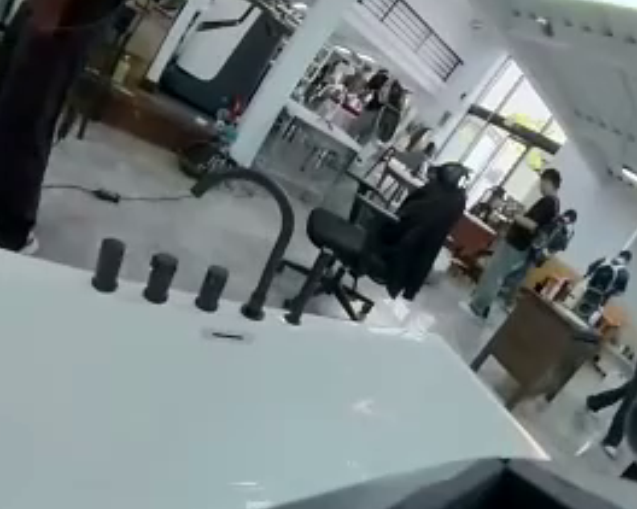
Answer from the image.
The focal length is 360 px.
Estimate the real-world distance between point (573, 83) and point (182, 312).
About 433 centimetres
Estimate the real-world distance between point (450, 170) and point (541, 150).
About 268 centimetres
Estimate the real-world distance between point (421, 363) and point (597, 141).
About 413 centimetres
I'd like to know which is nearer the camera: point (573, 83) or point (450, 170).
Point (450, 170)
How far does point (421, 363) lie from the point of view of this shot?
About 100 centimetres
How far does the camera sit from point (418, 254)?
About 186 centimetres
Report the depth value at point (541, 150).
About 377 centimetres
Which is at a greater distance from the camera, point (597, 141) or point (182, 312)?
Point (597, 141)
